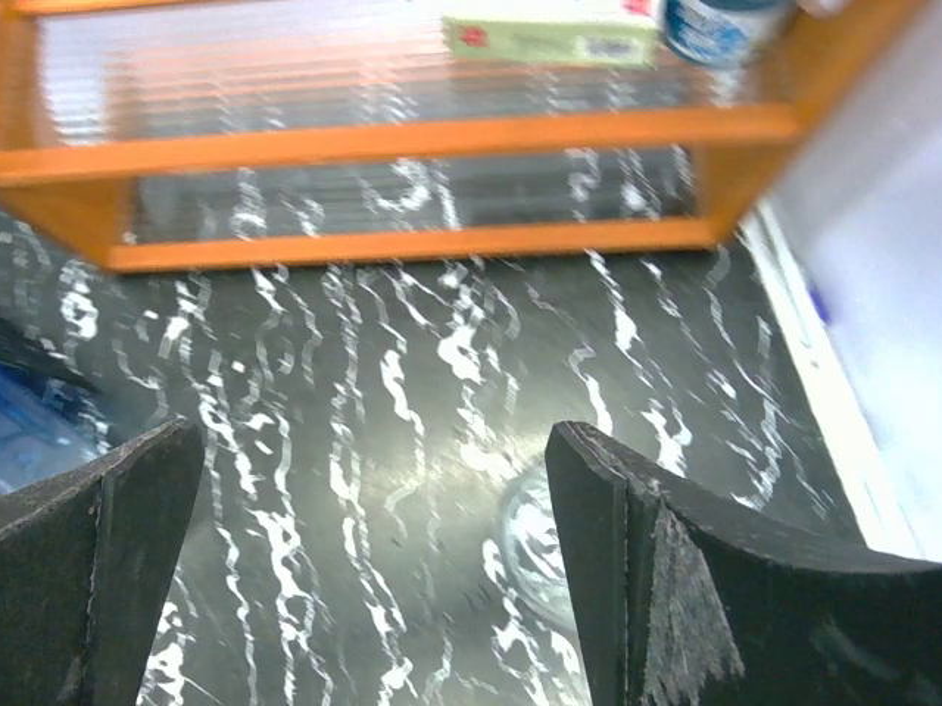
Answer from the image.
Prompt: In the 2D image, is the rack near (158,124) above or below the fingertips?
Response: Above

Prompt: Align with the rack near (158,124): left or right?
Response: Left

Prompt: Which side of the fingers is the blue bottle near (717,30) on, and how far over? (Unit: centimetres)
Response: 17.3 cm right

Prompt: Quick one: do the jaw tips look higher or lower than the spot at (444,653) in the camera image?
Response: Higher

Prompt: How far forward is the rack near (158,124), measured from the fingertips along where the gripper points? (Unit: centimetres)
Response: 28.2 cm

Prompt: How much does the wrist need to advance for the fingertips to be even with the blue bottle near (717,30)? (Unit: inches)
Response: 10.2 in

